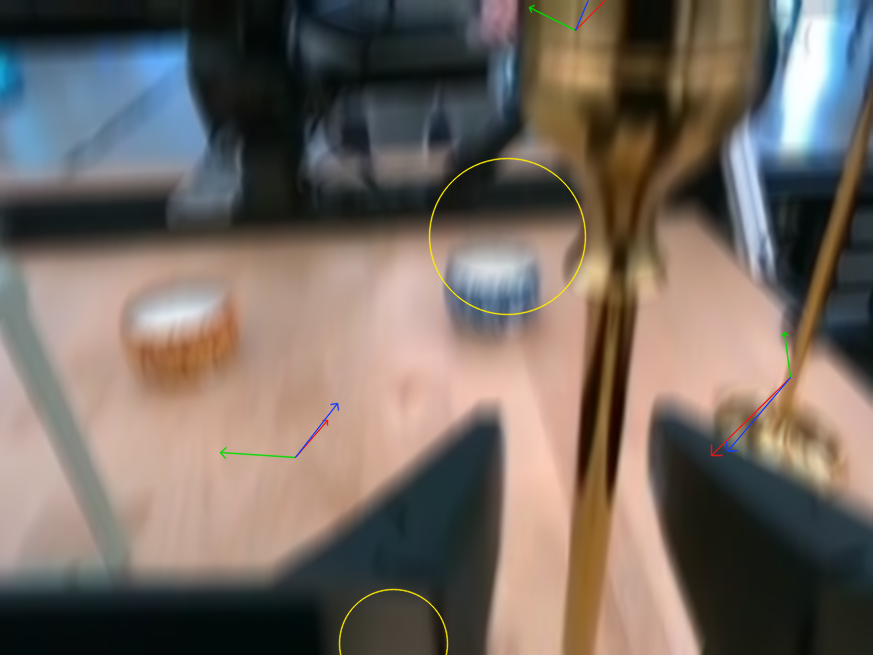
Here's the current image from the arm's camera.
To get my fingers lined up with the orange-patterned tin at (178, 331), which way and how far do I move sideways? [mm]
left 190 mm

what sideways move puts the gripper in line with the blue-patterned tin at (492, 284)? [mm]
left 21 mm

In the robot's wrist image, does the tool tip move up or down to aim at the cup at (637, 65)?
up

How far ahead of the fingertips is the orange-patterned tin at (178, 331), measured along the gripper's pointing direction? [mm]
about 234 mm

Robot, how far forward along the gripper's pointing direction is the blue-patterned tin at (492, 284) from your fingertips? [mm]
about 285 mm

